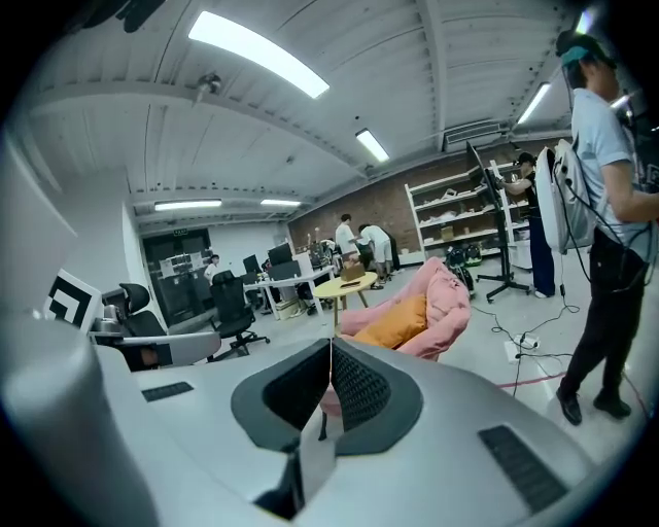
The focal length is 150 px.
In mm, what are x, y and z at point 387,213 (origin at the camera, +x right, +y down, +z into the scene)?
(1507, -1340, 3928)

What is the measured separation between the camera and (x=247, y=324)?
1689mm

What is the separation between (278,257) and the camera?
2.384m

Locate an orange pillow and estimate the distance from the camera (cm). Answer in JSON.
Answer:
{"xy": [399, 324], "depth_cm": 44.5}

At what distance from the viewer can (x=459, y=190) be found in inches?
107.90

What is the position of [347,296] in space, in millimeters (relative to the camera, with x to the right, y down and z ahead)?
(321, 660, 3028)

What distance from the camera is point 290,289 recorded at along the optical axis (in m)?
2.846

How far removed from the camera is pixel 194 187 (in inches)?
84.39

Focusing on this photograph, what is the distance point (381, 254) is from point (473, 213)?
6.925 ft

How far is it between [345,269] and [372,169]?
3.663 metres

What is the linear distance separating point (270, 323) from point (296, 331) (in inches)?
30.84

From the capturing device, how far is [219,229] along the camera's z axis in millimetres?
4049

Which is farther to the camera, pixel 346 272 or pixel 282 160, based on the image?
pixel 282 160

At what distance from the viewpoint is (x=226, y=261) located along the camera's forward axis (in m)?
4.103

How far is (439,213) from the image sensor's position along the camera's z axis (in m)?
3.114

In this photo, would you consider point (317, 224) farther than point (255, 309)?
Yes

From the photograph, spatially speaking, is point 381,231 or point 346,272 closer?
point 346,272

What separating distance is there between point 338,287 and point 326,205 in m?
4.206
